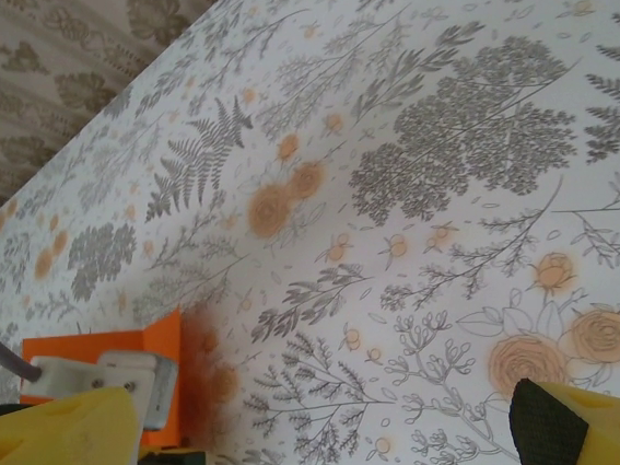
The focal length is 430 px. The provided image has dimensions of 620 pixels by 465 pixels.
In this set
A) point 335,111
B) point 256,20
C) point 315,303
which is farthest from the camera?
point 256,20

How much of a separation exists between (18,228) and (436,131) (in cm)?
60.3

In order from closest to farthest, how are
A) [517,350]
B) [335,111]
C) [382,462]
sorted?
[517,350]
[382,462]
[335,111]

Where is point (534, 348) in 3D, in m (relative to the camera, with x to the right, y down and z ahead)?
(0.121, 0.063, 0.225)

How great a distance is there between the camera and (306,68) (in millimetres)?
369

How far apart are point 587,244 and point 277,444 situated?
0.24 metres

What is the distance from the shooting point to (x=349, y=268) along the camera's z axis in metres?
0.30

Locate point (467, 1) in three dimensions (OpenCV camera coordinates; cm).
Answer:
(11.1, -16.2, 29.8)

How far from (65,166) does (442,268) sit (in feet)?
1.74

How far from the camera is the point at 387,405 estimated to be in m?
0.26

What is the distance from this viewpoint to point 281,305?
0.33 m

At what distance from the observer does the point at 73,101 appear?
1.803ft

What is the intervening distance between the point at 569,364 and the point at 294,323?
177 mm

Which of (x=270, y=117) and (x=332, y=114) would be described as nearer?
(x=332, y=114)

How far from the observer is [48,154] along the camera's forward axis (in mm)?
616

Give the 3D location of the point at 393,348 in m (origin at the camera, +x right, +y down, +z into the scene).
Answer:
(0.053, 0.074, 0.269)

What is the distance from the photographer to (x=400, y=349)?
10.47 inches

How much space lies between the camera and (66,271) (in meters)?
0.51

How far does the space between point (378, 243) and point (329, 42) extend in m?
0.18

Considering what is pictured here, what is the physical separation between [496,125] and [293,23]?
0.725 feet

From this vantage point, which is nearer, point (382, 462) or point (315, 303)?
point (382, 462)

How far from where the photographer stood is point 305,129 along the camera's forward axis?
0.35 meters

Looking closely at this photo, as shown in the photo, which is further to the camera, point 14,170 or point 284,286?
point 14,170
